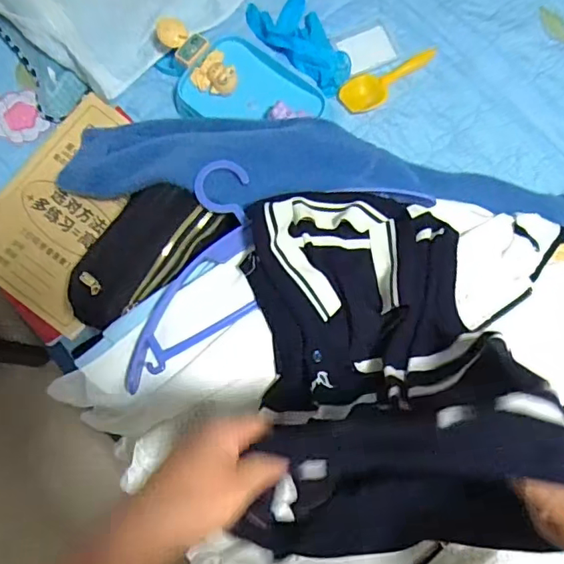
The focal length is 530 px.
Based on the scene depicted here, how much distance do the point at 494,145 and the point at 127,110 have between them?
0.536m

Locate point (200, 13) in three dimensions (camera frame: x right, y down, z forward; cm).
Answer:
(-12.4, -41.0, 80.9)

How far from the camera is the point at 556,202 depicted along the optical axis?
699 mm

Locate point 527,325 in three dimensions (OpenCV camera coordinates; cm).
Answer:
(27.4, 4.9, 59.2)

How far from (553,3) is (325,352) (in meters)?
0.675

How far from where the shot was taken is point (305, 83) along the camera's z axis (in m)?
0.767

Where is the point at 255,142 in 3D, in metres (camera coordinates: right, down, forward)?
(-0.032, -0.172, 0.652)

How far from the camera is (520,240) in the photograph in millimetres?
626

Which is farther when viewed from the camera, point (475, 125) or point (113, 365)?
point (475, 125)

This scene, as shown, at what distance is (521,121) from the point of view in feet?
2.541

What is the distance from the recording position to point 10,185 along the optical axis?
735 mm

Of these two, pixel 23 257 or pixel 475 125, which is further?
pixel 475 125

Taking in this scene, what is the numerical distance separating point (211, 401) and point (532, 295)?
384 mm

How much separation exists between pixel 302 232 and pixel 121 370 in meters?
0.245

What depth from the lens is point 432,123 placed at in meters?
0.781

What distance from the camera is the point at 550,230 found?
639mm

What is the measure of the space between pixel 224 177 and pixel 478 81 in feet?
1.418

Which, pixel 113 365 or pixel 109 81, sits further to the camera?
pixel 109 81

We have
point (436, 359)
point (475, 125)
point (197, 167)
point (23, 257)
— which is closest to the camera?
point (436, 359)

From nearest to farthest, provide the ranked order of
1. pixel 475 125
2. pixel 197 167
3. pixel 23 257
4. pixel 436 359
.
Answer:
pixel 436 359 < pixel 197 167 < pixel 23 257 < pixel 475 125

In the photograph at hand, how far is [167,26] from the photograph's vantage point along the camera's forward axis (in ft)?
2.447

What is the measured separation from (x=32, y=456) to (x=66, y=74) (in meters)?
1.072

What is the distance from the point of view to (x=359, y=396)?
554mm
